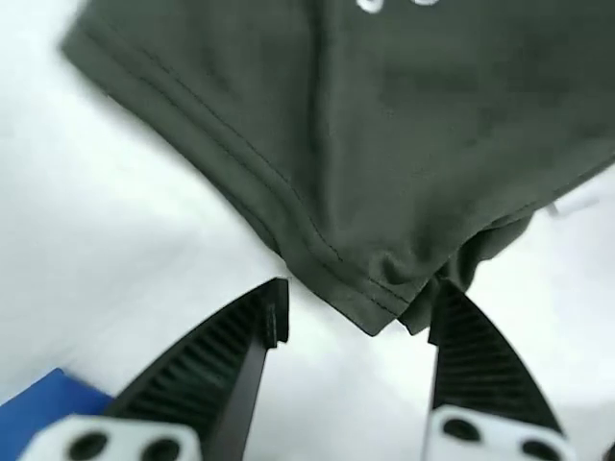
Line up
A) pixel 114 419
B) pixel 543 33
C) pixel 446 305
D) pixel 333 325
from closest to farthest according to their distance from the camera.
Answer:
pixel 114 419 < pixel 446 305 < pixel 543 33 < pixel 333 325

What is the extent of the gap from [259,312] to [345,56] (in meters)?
0.091

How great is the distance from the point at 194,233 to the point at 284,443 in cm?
12.1

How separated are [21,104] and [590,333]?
24.6 cm

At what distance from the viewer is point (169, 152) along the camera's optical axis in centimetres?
16.2

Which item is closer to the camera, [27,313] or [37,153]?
[37,153]

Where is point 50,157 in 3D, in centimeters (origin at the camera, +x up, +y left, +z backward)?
(2.7, 9.6, -16.3)

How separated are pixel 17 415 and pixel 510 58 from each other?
24.7cm

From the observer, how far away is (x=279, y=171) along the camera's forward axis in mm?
163

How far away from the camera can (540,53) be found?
0.481 ft

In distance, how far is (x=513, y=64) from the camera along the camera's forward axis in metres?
0.149

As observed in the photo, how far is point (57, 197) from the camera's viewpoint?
6.69 inches

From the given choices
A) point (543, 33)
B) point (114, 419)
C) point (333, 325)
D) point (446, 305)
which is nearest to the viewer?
point (114, 419)

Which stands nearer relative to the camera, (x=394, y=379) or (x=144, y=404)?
(x=144, y=404)

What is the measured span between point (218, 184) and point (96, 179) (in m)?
0.047

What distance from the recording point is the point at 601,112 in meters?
0.152

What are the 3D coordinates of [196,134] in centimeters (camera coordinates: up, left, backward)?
(3.5, 4.0, -15.8)

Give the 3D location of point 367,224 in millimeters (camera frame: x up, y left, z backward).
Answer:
(2, -23, -168)

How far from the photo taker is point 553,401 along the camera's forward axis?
0.675 feet

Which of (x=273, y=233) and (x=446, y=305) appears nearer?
(x=446, y=305)

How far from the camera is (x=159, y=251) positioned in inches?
7.05

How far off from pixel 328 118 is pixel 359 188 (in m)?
0.029

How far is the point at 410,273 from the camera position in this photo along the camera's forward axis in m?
0.171
